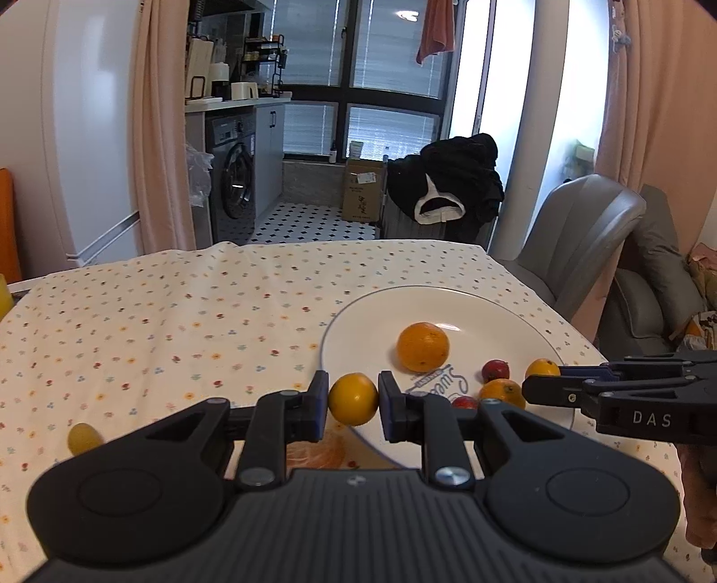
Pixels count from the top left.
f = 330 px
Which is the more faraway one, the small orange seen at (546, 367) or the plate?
The plate.
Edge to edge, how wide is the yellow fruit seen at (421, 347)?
4.2 cm.
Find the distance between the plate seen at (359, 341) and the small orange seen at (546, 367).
14.8 cm.
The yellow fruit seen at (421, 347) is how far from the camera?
25.4 cm.
